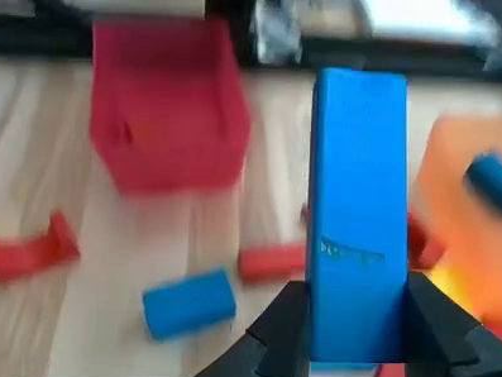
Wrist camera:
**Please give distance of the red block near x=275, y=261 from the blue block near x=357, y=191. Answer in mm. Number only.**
232

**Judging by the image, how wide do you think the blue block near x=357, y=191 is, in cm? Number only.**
2.3

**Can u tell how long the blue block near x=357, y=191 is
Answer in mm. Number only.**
71

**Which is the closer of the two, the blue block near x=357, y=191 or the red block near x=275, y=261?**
blue block

